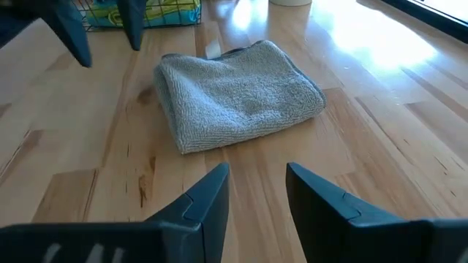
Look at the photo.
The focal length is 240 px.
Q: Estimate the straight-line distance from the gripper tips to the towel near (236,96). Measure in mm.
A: 166
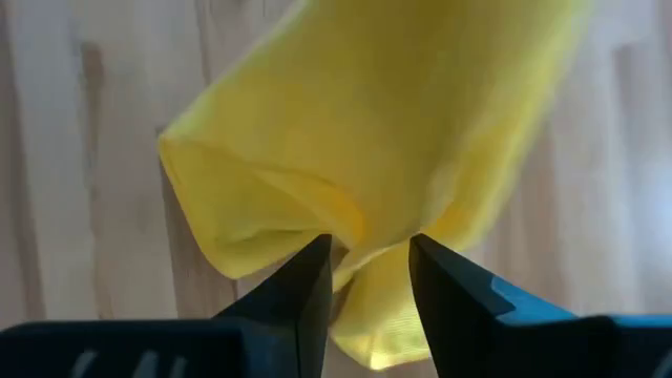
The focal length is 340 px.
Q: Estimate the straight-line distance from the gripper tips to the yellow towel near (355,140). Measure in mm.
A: 145
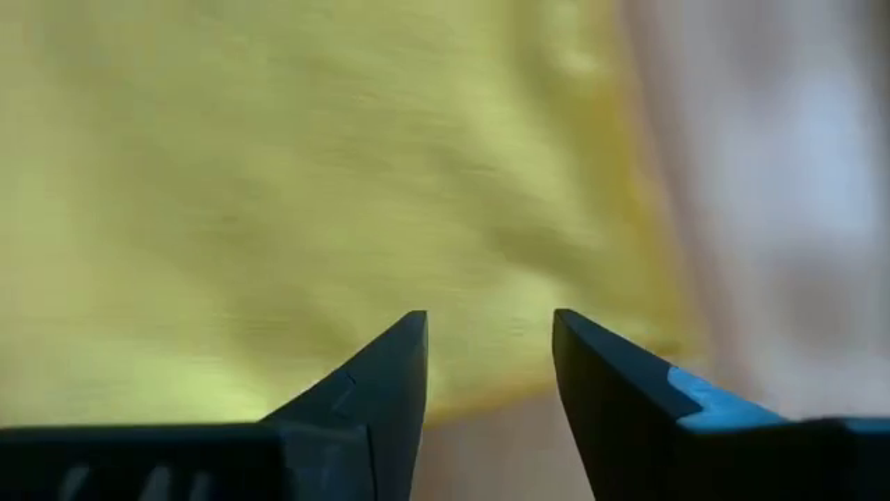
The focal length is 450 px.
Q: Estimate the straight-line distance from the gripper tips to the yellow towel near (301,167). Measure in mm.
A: 73
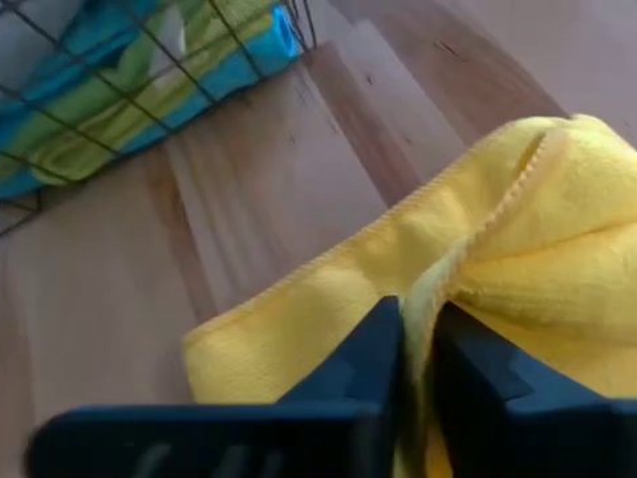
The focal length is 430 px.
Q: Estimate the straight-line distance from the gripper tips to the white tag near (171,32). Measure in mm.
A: 169
